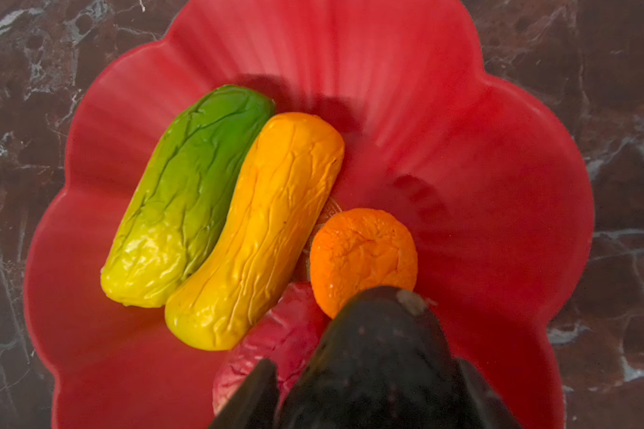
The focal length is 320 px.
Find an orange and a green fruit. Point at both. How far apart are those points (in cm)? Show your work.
Orange: at (362, 253), depth: about 13.2 cm
Green fruit: at (186, 198), depth: about 15.6 cm
Gap in the image plane: about 8.7 cm
Depth gap = 15.6 - 13.2 = 2.4 cm
Straight-line distance = sqrt(gap in the image plane^2 + depth gap^2) = sqrt(8.7^2 + 2.4^2) = 9.0 cm
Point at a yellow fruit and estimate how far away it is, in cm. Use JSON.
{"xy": [260, 228], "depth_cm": 14.4}
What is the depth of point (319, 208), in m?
0.169
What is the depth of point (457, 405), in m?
0.078
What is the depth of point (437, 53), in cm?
14.0
